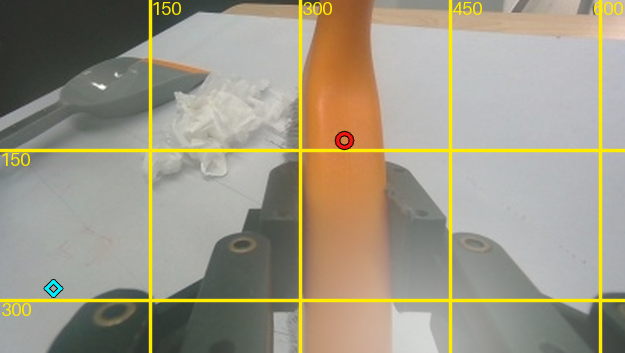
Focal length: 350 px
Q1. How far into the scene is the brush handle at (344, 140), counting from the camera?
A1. It's 89 millimeters away.

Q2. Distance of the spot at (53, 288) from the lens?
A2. Maybe 237 millimeters.

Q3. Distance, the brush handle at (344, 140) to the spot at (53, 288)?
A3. Somewhere around 256 millimeters.

